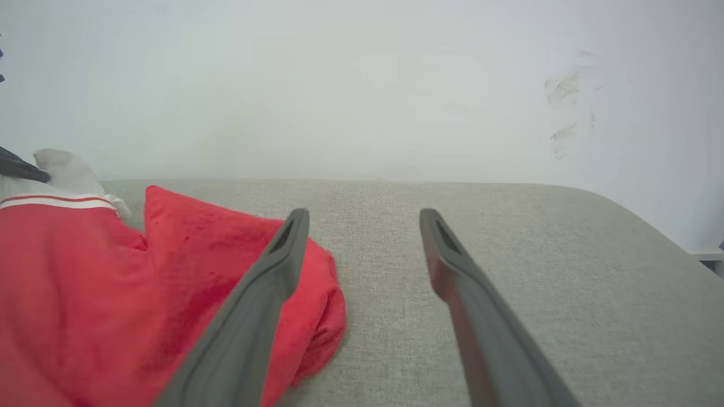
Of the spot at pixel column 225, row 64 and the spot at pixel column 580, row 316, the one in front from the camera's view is the spot at pixel column 580, row 316.
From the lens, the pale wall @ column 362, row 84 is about 518 millimeters away.
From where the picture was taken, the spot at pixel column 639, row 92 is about 487 millimeters away.
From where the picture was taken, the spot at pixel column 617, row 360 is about 173 millimeters away.
